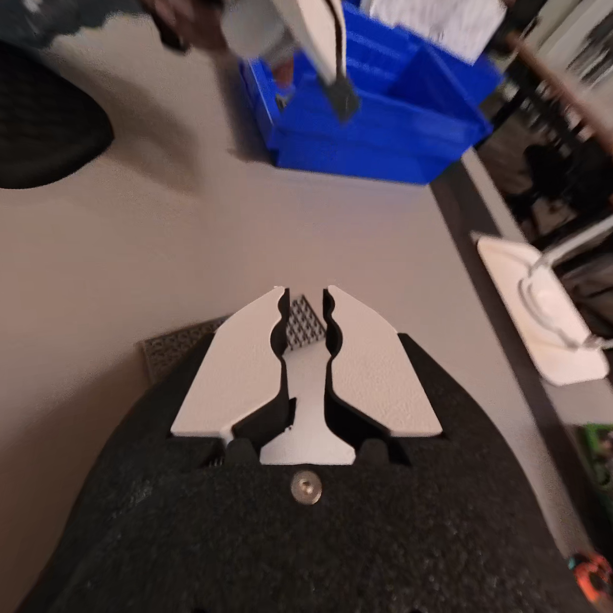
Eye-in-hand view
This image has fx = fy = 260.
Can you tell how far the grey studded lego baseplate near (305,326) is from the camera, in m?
0.23 m
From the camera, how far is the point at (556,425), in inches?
11 in
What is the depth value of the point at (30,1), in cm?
19 cm
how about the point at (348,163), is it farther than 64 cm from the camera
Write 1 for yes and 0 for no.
0
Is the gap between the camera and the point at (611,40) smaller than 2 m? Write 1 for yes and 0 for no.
0
